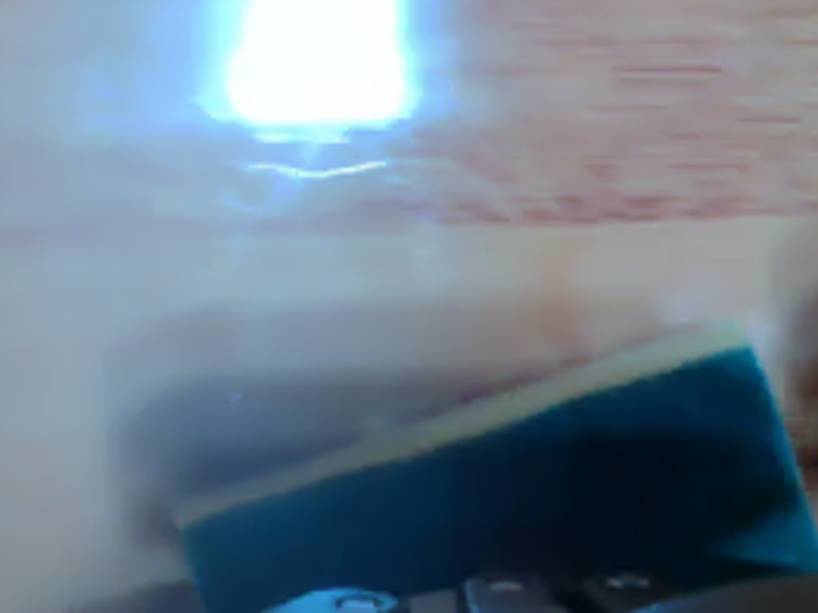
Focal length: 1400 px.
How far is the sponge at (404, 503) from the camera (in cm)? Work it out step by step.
Actual span ~ 8.9 cm
Edge pixels: (180, 537), (789, 445)
Span in pixels = sqrt((789 - 180)**2 + (537 - 445)**2) = 616 px
Distance from the camera = focal length * actual span / span in pixels = 1400 * 8.9 / 616 = 20.2 cm
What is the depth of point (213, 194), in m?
0.238
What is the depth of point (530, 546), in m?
0.201
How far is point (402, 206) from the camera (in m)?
0.239
